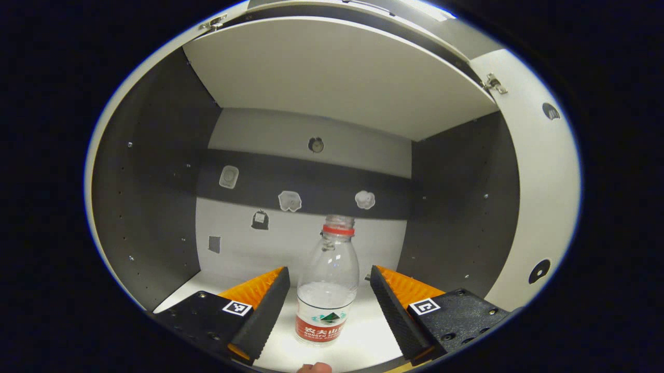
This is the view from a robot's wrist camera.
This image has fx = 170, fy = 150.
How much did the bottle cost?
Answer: The photo can't tell me that.
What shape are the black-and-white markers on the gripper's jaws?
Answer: Roughly square.
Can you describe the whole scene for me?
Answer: A wide, fisheye view looks into a cabinet-like space with dark side walls and a pale back wall crossed by a dark band. A clear plastic bottle with a red and white label stands between two black and orange gripper jaws. Several small patches or stickers are scattered across the back wall.
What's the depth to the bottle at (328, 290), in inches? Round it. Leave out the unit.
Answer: 5
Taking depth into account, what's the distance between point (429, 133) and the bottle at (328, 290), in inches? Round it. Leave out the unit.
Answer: 15
